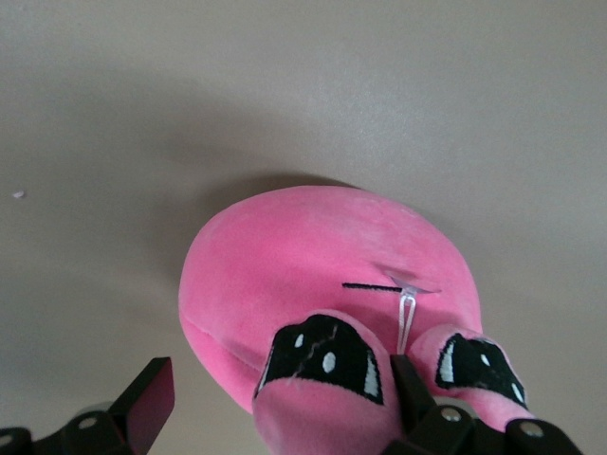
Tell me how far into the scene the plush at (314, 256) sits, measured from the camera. 17.3 centimetres
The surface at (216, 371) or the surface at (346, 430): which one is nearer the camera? the surface at (346, 430)
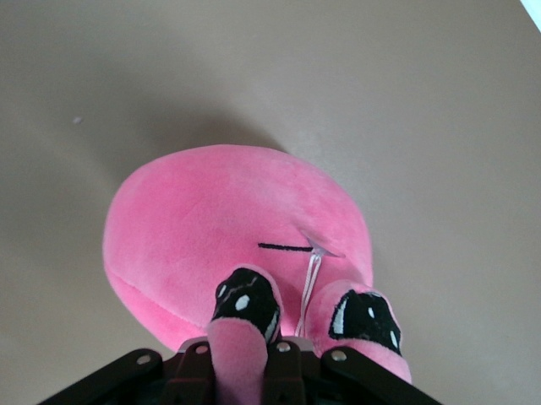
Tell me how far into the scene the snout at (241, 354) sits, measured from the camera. 10.8 centimetres
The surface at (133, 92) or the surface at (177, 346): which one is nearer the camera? the surface at (177, 346)
